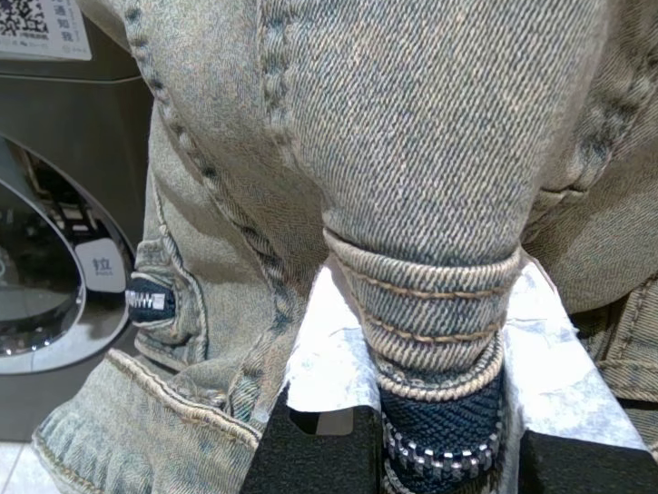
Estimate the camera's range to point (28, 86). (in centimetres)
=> approximately 59.9 cm
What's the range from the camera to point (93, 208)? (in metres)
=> approximately 0.725 m
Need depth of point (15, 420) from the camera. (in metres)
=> approximately 1.122 m
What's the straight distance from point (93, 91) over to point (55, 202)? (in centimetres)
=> approximately 17.6 cm
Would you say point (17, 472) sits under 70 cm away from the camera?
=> no
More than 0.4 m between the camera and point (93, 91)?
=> yes
